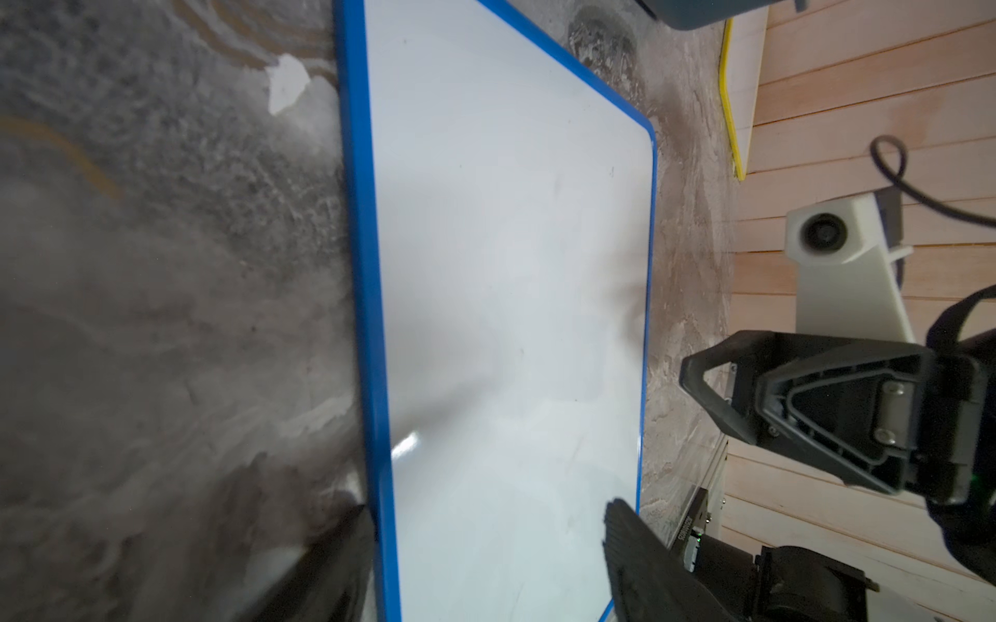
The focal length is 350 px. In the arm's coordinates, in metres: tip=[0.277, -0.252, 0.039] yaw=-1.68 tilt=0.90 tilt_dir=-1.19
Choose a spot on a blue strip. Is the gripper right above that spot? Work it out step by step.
Blue strip: at (350, 24)
Spot straight below the gripper: (428, 480)
Gap right in the image ≈ -0.023 m
Gap up in the image ≈ 0.116 m
Image right, in the arm's axes = (cos(yaw), sin(yaw)) = (cos(-1.68), sin(-1.68)) = (-0.109, -0.994)
Image up, in the arm's axes = (-sin(yaw), cos(yaw)) = (0.994, -0.109)
Move = gap right × image right + gap up × image up = -0.023 × (-0.109, -0.994) + 0.116 × (0.994, -0.109) = (0.118, 0.010) m
Target = tip + move = (0.277, -0.252) + (0.118, 0.010) = (0.395, -0.242) m
Distance to move = √(0.118² + 0.010²) = 0.118 m
Lined up (within 0.02 m)? 0.118 ≥ 0.02, so no
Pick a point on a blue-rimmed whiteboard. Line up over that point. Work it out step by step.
Blue-rimmed whiteboard: at (503, 156)
Spot straight below the gripper: (428, 480)
Gap right in the image ≈ 0.033 m
Gap up in the image ≈ 0.101 m
Image right, in the arm's axes = (cos(yaw), sin(yaw)) = (cos(-1.68), sin(-1.68)) = (-0.109, -0.994)
Image up, in the arm's axes = (-sin(yaw), cos(yaw)) = (0.994, -0.109)
Move = gap right × image right + gap up × image up = 0.033 × (-0.109, -0.994) + 0.101 × (0.994, -0.109) = (0.097, -0.044) m
Target = tip + move = (0.277, -0.252) + (0.097, -0.044) = (0.374, -0.296) m
Distance to move = √(0.097² + (-0.044)²) = 0.107 m
Already lined up (within 0.02 m)? 0.107 ≥ 0.02, so no
